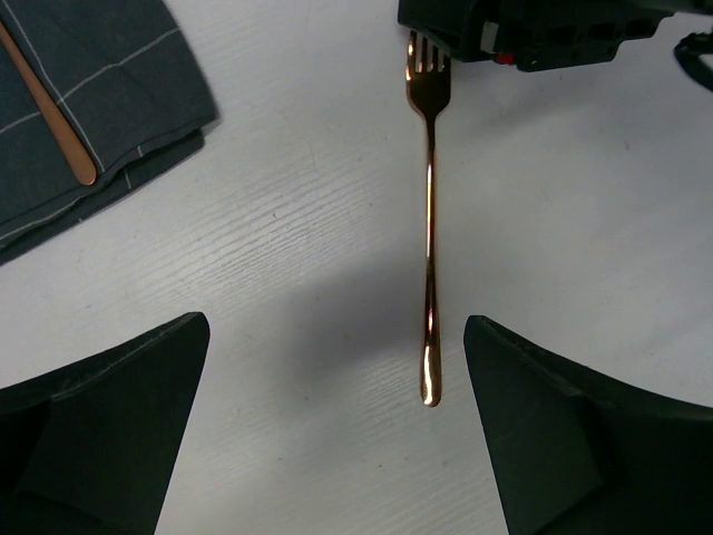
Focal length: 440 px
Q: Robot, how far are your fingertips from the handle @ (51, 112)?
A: 18.7 centimeters.
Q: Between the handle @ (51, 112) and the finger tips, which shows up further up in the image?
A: The handle @ (51, 112).
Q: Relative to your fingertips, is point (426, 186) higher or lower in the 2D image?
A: Higher.
